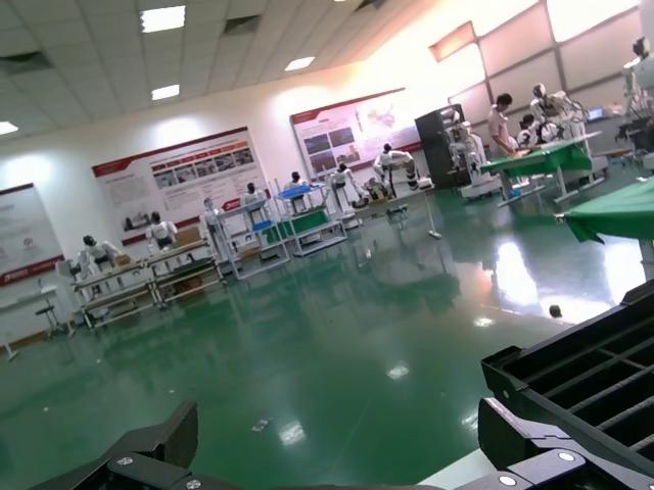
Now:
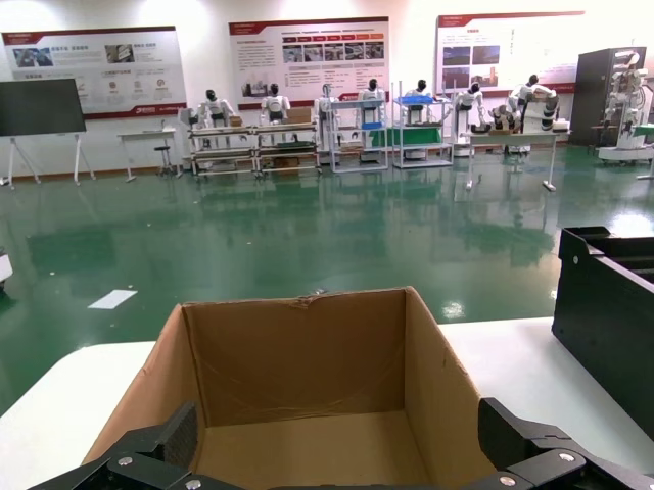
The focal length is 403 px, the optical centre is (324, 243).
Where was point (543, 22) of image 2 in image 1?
[378, 102]
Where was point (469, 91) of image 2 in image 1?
[338, 170]
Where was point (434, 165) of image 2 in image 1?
[331, 244]
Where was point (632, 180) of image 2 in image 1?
[495, 209]
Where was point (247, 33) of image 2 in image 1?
[114, 171]
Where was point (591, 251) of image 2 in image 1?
[517, 387]
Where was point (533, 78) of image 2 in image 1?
[387, 146]
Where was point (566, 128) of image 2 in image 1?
[429, 183]
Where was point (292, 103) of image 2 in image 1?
[178, 225]
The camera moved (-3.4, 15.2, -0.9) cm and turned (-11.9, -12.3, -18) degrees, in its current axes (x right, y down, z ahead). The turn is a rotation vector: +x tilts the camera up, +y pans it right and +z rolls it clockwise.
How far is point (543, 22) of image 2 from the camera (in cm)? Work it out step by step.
In image 1: (378, 102)
Lens distortion: small
Corrected for the turn = (378, 102) rotated by (11.9, 12.3, 18) degrees = (544, 30)
Disparity in y = 30 − 22 = 8 px, too small to triangulate
Depth by eye ≈ 633.9 cm
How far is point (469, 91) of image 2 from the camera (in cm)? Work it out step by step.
In image 1: (338, 170)
Lens distortion: small
Corrected for the turn = (338, 170) rotated by (11.9, 12.3, 18) degrees = (468, 99)
Disparity in y = 99 − 91 = 8 px, too small to triangulate
Depth by eye ≈ 635.6 cm
